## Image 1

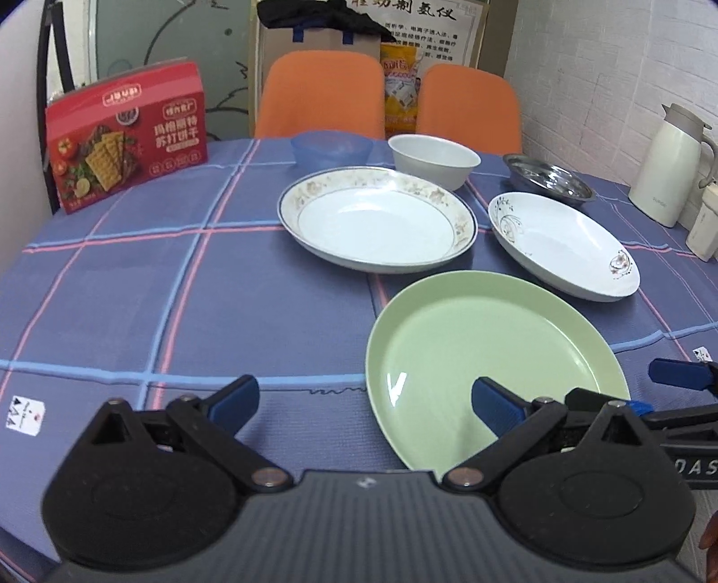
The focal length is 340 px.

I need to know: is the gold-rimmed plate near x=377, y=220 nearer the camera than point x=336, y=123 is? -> yes
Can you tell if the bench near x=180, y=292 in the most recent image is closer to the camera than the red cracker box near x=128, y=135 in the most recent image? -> yes
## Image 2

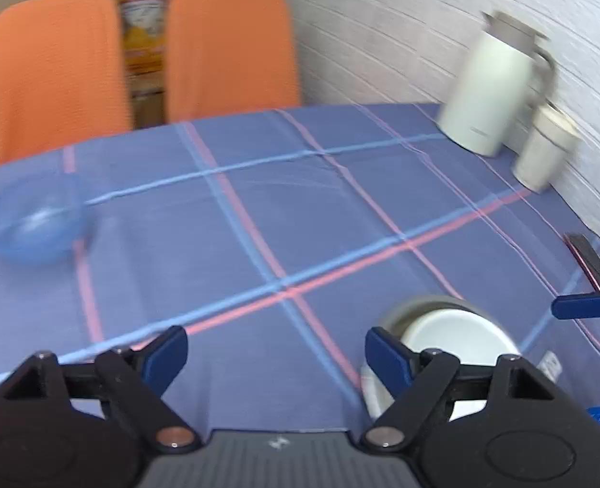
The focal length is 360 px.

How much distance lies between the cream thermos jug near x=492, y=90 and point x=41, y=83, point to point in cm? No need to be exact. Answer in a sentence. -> The Euclidean distance from the cream thermos jug near x=492, y=90 to point x=41, y=83 measures 86 cm.
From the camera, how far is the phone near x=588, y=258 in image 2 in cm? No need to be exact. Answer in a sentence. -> Along the camera's viewing axis, the phone near x=588, y=258 in image 2 is 41 cm out.
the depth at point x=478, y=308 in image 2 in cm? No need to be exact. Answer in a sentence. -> The camera sees point x=478, y=308 in image 2 at a depth of 31 cm.
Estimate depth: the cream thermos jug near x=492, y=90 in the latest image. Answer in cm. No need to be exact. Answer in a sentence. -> Along the camera's viewing axis, the cream thermos jug near x=492, y=90 in the latest image is 48 cm out.
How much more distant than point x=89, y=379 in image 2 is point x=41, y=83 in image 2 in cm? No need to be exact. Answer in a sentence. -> Along the optical axis, point x=41, y=83 in image 2 is offset behind point x=89, y=379 in image 2 by 47 cm.
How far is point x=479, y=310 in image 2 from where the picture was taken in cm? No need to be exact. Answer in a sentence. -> Relative to the camera, point x=479, y=310 in image 2 sits at a depth of 31 cm.
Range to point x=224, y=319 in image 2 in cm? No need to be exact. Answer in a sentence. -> Relative to the camera, point x=224, y=319 in image 2 sits at a depth of 25 cm.
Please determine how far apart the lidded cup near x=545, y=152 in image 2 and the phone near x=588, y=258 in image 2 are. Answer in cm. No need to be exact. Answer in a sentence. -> Measured in 3D, the distance from the lidded cup near x=545, y=152 in image 2 to the phone near x=588, y=258 in image 2 is 18 cm.
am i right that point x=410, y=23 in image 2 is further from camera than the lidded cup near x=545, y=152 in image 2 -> yes
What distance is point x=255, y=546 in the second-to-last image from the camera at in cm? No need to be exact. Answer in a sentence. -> Point x=255, y=546 in the second-to-last image appears at a camera distance of 4 cm.
